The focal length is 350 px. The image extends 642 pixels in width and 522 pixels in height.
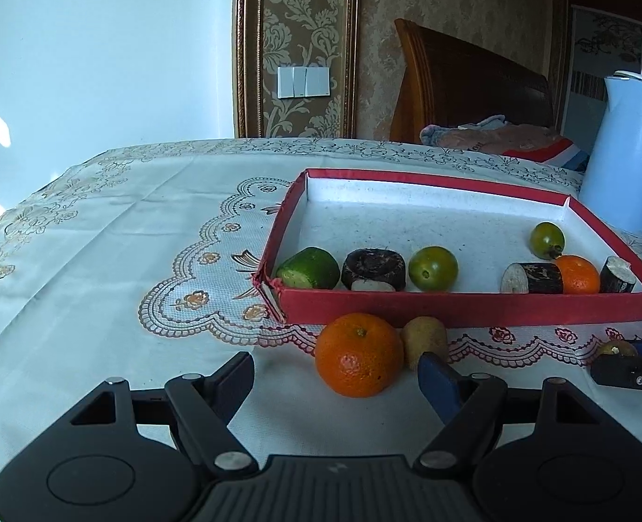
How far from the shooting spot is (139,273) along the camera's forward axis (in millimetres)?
249

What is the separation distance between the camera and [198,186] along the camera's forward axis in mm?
405

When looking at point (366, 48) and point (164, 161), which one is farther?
point (366, 48)

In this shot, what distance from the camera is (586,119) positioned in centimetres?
254.3

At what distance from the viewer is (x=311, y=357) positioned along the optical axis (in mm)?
186

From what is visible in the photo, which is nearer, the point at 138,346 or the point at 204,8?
the point at 138,346

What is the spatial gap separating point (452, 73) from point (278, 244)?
1.343 metres

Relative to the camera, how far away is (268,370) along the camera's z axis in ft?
0.577

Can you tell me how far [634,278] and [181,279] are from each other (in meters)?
0.364

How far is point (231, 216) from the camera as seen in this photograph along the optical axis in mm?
335

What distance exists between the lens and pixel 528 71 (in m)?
1.761

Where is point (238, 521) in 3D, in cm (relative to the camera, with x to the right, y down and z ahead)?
(-1.3, 4.0, 4.2)

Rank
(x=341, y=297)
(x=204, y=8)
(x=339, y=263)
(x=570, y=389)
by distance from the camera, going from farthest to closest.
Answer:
(x=204, y=8)
(x=339, y=263)
(x=341, y=297)
(x=570, y=389)

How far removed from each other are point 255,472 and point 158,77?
0.903 m

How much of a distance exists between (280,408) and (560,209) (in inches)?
14.98

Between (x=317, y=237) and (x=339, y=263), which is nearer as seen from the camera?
(x=339, y=263)

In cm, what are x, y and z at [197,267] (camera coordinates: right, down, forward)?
(-9.6, 0.4, 25.9)

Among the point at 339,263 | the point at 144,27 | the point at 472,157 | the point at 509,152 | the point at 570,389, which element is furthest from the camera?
the point at 509,152

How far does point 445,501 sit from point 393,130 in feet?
4.343

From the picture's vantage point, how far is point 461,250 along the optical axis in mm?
283

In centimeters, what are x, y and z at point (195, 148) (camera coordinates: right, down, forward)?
(-22.9, -20.4, 58.6)

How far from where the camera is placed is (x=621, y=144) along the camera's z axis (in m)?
0.332

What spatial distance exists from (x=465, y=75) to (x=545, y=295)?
144.6 cm
